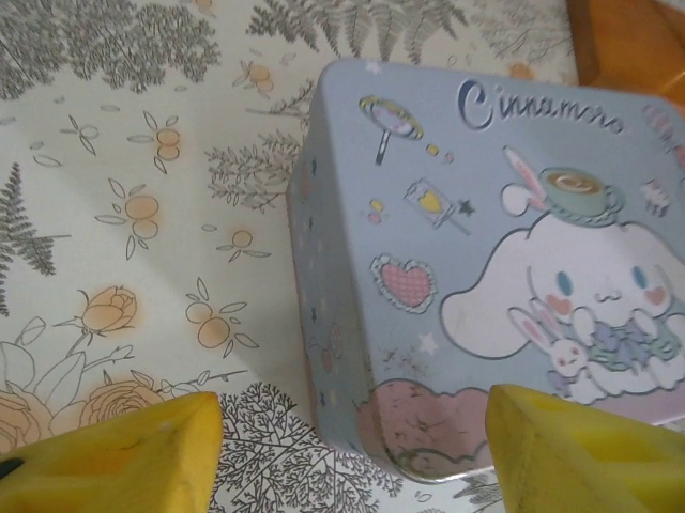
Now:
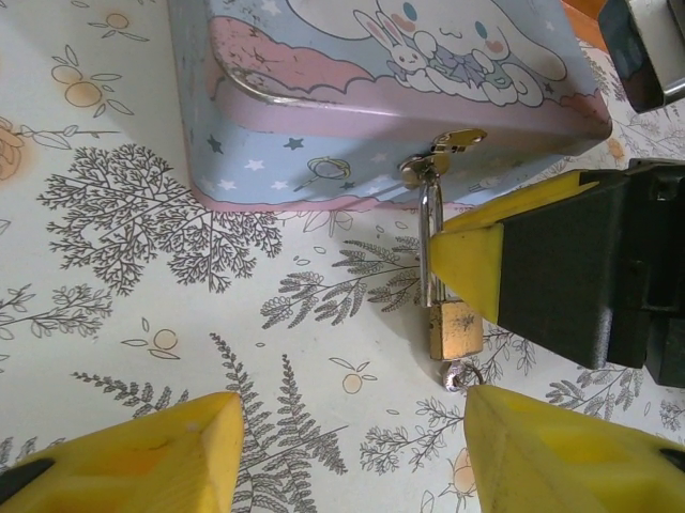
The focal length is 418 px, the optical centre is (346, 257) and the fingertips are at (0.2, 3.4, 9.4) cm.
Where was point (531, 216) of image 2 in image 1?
out of view
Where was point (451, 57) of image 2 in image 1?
[611, 334]
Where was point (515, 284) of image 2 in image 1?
out of view
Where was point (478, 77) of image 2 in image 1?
[643, 352]
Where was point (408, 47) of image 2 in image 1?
[567, 340]
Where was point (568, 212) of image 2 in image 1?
out of view
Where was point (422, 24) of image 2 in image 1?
[578, 296]
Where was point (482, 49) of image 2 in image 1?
[642, 306]
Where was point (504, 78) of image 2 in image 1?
[670, 341]
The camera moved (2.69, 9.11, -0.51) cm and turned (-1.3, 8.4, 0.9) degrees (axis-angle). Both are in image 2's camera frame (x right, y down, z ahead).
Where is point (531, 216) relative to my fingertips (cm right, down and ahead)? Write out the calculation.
In image 1: out of view, so can't triangulate
Depth by eye: about 12.9 cm
Right of the camera = (x - centre x) * depth / focal length = (531 - 346) * 12.9 / 418 = 5.7 cm
Down from the camera = (y - centre y) * depth / focal length = (216 - 257) * 12.9 / 418 = -1.3 cm
From the fingertips = (right, down, depth) - fingertips = (5.7, -1.3, 12.9) - (0.2, 3.4, 9.4) = (5.5, -4.7, 3.5) cm
Between the fingers? no
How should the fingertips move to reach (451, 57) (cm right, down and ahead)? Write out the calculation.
In image 1: (611, 334)
Lens distortion: small
Corrected for the turn = (611, 334) rotated by (1.3, -8.4, -0.9) degrees = (532, 315)
Shift in y = 315 - 57 = 258 px
Pixels from centre = 315 - 257 = 58 px
Depth = (focal length * move down - pixels from centre * move ahead) / shift = (418 * 9.11 - 58 * (-0.51)) / 258 = (3807.98 - (-29.58)) / 258 = 3837.56 / 258 = 14.9 cm
Right of the camera = (x - centre x) * depth / focal length = (451 - 346) * 14.9 / 418 = 3.7 cm
Down from the camera = (y - centre y) * depth / focal length = (57 - 257) * 14.9 / 418 = -7.1 cm
From the fingertips = (right, down, depth) - fingertips = (3.7, -7.1, 14.9) - (0.2, 3.4, 9.4) = (3.5, -10.5, 5.5) cm
Between the fingers? no
